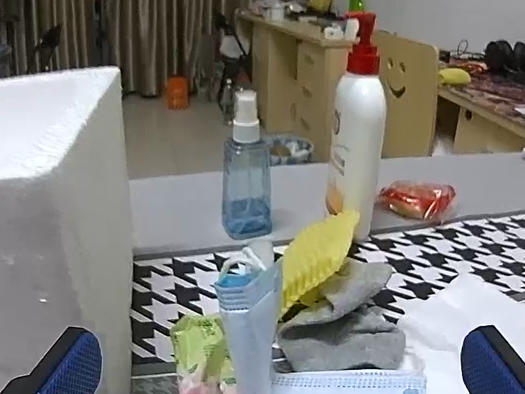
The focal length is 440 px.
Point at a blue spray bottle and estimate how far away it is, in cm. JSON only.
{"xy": [246, 177], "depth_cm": 37.2}
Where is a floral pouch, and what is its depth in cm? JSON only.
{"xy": [206, 390], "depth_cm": 21.0}
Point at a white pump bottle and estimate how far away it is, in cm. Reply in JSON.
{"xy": [356, 142], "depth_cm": 35.2}
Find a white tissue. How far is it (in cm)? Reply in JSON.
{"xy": [465, 311], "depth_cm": 31.1}
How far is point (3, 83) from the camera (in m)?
0.254
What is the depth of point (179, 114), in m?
3.180
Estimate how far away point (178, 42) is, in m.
3.528
